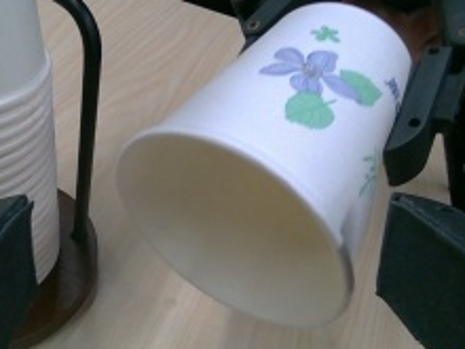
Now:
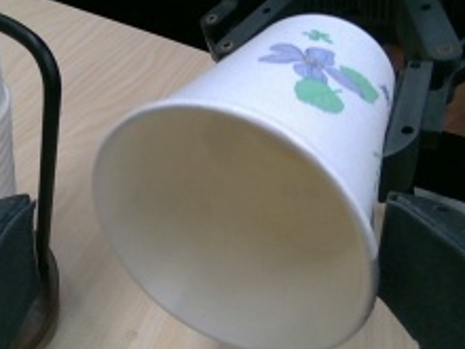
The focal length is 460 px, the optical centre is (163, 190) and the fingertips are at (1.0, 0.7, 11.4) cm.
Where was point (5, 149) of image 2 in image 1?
[46, 113]
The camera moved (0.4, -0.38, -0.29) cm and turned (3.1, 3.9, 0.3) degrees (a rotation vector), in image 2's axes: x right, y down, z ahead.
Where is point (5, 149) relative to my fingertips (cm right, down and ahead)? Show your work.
In image 1: (46, 113)
Lens distortion: small
Corrected for the turn = (46, 113) rotated by (-3.1, -3.9, -0.3) degrees = (13, 138)
Disparity in y = 138 - 149 = -11 px
Pixels from centre = 138 - 190 = -52 px
Depth = (focal length * move down - pixels from centre * move ahead) / disparity = (460 * (-0.38) - (-52) * (-0.29)) / (-11) = (-174.8 - 15.08) / (-11) = -189.88 / (-11) = 17.3 cm
Right of the camera = (x - centre x) * depth / focal length = (5 - 163) * 17.3 / 460 = -5.9 cm
Down from the camera = (y - centre y) * depth / focal length = (149 - 190) * 17.3 / 460 = -1.5 cm
Offset = (right, down, depth) - fingertips = (-5.9, -1.5, 17.3) - (1.0, 0.7, 11.4) = (-6.9, -2.2, 5.9) cm
Between the fingers? no
